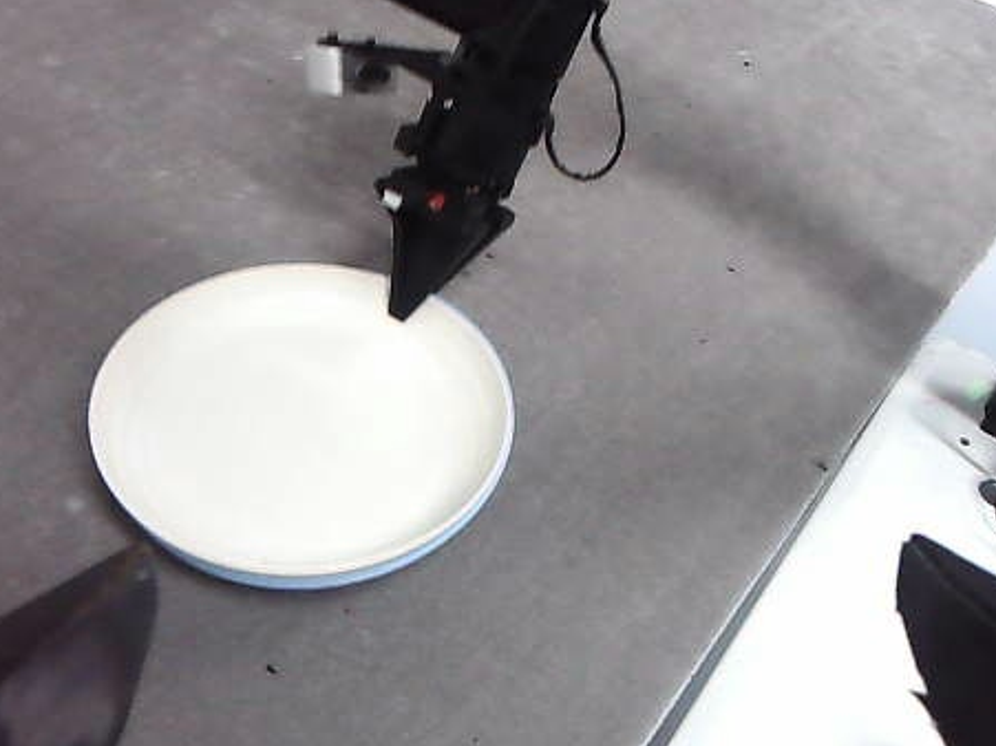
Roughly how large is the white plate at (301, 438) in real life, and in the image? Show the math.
True size ≈ 21.8 cm
Edge pixels: (89, 427), (511, 427)
Size in pixels = 511 − 89 = 422 px
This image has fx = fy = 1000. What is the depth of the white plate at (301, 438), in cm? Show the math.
Distance = focal length × true size ÷ size in pixels = 1000 × 21.8 ÷ 422 = 51.7 cm
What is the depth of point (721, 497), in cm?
55.9
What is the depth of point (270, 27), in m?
0.804
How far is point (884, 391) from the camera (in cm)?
62.8
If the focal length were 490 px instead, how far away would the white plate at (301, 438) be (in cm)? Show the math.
Distance = focal length × true size ÷ size in pixels = 490 × 21.8 ÷ 422 = 25.3 cm
